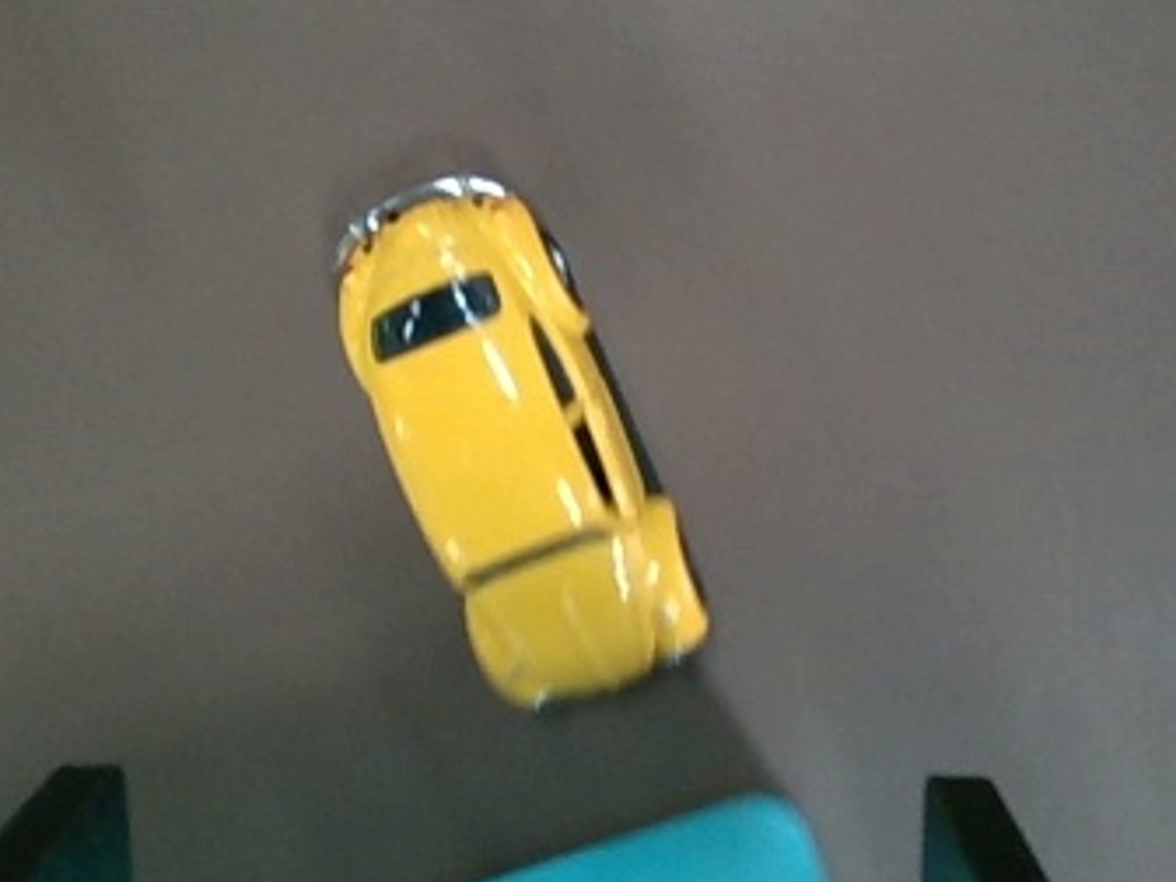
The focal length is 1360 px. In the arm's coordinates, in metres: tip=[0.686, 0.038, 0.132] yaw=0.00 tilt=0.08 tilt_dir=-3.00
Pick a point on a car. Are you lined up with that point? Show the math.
Car: pixel (519, 488)
Going straight down, the gripper lands at: (605, 564)
Error right in the image ≈ -0.016 m
Error up in the image ≈ 0.016 m
Image right, in the arm's axes = (cos(yaw), sin(yaw)) = (cos(0.00), sin(0.00)) = (1.000, 0.000)
Image up, in the arm's axes = (-sin(yaw), cos(yaw)) = (0.000, 1.000)
Move = error right · image right + error up · image up = -0.016 · (1.000, 0.000) + 0.016 · (0.000, 1.000) = (-0.016, 0.016) m
Target = tip + move = (0.686, 0.038) + (-0.016, 0.016) = (0.670, 0.054) m
Distance to move = √((-0.016)² + 0.016²) = 0.023 m
Lined up (within 0.02 m)? 0.023 ≥ 0.02, so no
